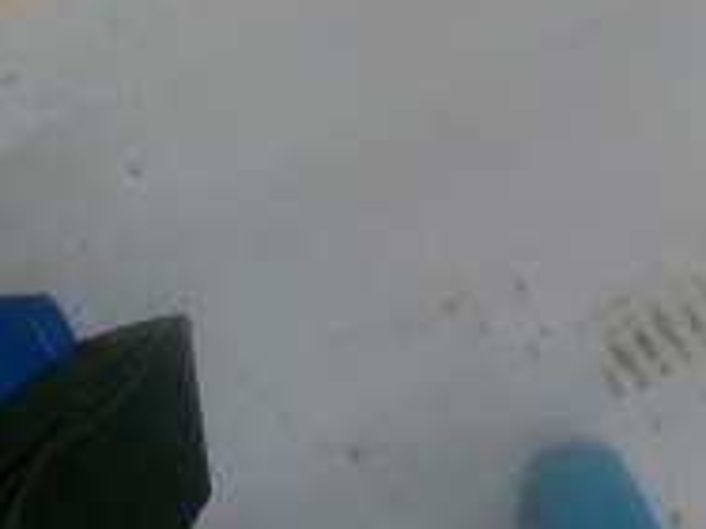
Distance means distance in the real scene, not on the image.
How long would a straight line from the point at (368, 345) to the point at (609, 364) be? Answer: 10.6cm
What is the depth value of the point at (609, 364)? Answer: 34.6cm
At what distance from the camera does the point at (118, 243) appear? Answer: 38.1cm
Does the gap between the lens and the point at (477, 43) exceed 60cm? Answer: no
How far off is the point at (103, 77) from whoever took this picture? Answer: 38.1cm
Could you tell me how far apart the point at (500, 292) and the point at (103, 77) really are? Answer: 19.6cm
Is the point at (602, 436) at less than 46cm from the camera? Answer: yes
